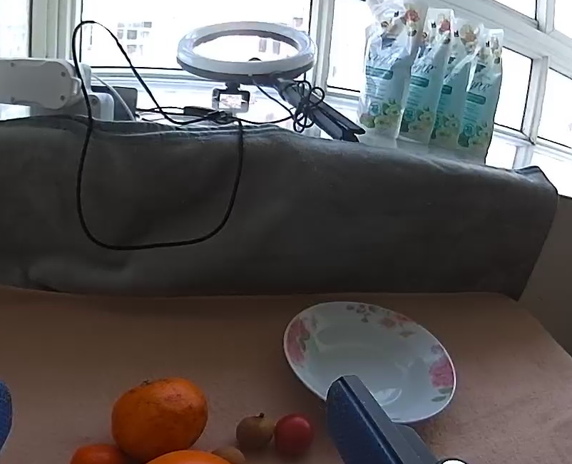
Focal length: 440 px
**Question:** Can you tell if the spot at pixel 275,21 is more than 90 inches away from the camera?
1: No
2: Yes
**Answer:** 1

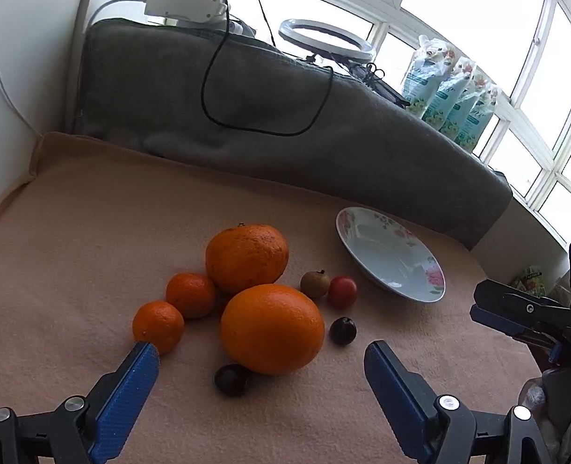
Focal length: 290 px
**Question:** Can you tell if the spot at pixel 140,209 is more than 20 inches away from the camera?
1: Yes
2: No
**Answer:** 2

